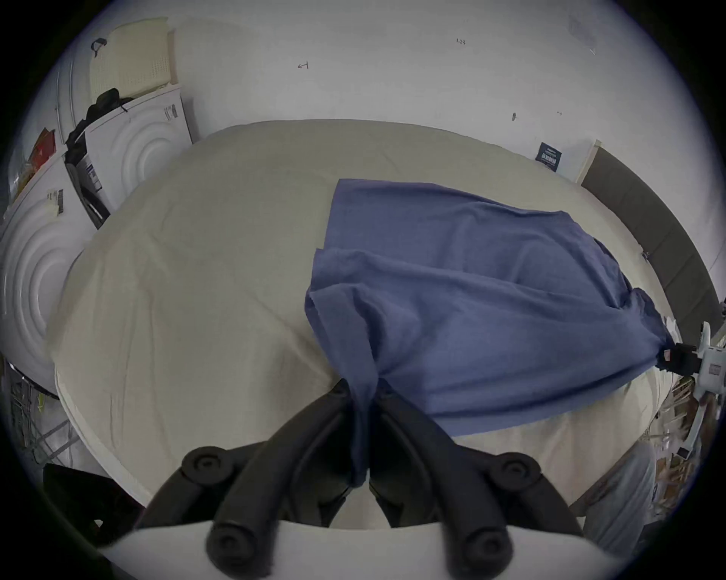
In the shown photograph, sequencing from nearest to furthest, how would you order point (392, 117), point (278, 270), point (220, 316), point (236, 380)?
point (236, 380) < point (220, 316) < point (278, 270) < point (392, 117)

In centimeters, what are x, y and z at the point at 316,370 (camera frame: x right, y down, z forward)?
(-3.6, 6.1, 15.5)

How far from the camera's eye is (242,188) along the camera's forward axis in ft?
1.00

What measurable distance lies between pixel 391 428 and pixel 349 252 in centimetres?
16.6

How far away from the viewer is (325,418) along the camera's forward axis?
7.2 centimetres

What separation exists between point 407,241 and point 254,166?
37.0cm

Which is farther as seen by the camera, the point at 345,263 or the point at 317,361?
the point at 345,263

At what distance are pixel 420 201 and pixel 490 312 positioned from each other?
6.92 inches

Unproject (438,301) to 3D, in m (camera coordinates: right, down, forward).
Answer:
(0.067, 0.009, 0.186)

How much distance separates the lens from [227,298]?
18.5 cm

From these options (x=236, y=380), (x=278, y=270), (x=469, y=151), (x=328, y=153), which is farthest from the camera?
(x=469, y=151)

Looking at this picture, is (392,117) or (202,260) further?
(392,117)

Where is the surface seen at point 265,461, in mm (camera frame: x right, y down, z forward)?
(-28, 49, 44)

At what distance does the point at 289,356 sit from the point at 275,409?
0.143ft

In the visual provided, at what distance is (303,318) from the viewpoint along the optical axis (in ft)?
0.58

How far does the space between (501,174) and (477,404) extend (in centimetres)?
57.3

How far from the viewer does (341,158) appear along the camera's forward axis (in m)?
0.38

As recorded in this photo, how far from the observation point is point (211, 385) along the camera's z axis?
0.14 m

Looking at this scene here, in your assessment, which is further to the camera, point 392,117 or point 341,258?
point 392,117

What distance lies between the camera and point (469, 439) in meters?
0.13

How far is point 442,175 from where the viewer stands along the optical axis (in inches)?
14.21

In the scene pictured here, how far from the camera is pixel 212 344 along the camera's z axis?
0.16m

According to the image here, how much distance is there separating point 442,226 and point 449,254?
4.9cm
